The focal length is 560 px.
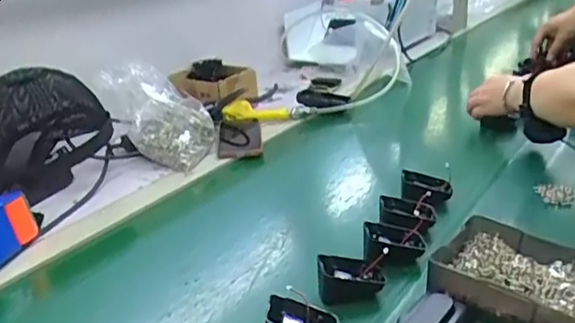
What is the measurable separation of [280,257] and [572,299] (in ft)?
1.006

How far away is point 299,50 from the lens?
151.0 cm

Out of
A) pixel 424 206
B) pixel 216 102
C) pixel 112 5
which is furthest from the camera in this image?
pixel 112 5

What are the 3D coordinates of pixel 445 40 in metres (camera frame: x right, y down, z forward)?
(0.499, -0.382, 1.783)

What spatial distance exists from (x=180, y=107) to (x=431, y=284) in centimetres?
59.1

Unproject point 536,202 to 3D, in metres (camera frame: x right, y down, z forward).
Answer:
(0.332, 0.055, 0.751)

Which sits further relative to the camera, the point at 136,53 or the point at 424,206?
the point at 136,53

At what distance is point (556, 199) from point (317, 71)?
2.627 feet

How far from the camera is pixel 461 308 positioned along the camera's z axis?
52.4cm

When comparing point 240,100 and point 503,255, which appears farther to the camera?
point 240,100

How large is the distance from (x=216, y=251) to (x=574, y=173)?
570 mm

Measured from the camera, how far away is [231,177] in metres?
1.001

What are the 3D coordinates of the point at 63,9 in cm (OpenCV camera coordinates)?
(-71.2, -48.3, 179.7)

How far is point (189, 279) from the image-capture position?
635mm

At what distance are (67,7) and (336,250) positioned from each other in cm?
120.0

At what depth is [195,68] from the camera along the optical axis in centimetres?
126.7

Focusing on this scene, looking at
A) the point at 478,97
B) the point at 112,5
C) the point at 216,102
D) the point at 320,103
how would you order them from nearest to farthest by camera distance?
1. the point at 478,97
2. the point at 216,102
3. the point at 320,103
4. the point at 112,5

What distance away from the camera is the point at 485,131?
1055mm

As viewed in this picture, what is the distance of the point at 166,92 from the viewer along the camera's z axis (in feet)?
3.340

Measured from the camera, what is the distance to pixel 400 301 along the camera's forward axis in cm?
58.7

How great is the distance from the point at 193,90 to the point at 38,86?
0.337m

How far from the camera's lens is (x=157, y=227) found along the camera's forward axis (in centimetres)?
95.0

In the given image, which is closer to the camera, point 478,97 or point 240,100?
point 478,97
